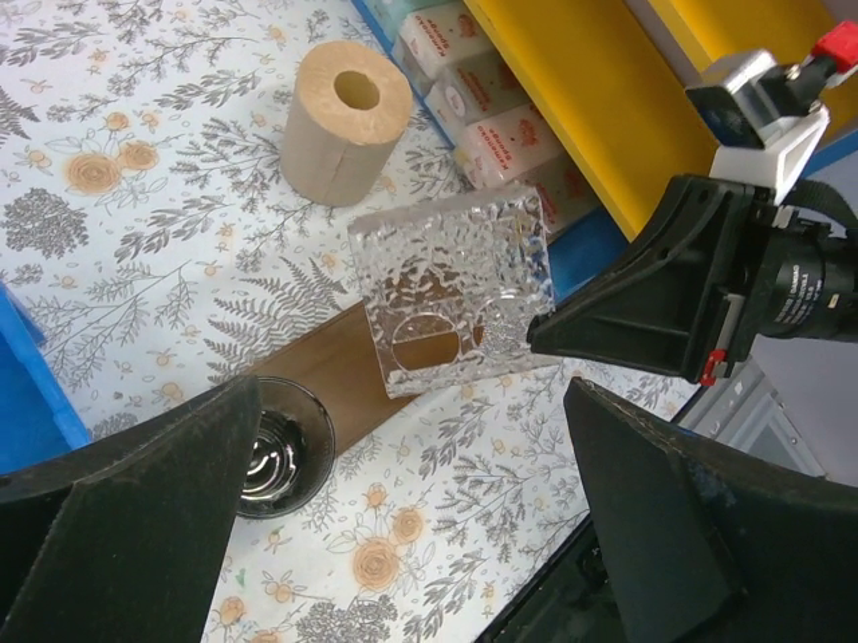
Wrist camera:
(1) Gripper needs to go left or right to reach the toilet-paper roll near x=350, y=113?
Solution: left
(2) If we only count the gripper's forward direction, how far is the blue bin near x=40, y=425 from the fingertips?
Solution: 10.3 centimeters
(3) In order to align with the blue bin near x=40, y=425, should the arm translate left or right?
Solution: left
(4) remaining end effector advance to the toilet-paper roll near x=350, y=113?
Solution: 33.5 centimeters
